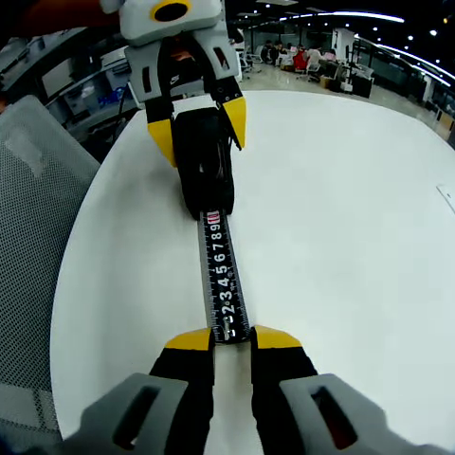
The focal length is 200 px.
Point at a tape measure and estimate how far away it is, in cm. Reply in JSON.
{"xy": [229, 326], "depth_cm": 11.3}
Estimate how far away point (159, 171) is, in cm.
23.8
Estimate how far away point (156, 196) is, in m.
0.21
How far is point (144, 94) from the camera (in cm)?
13.0
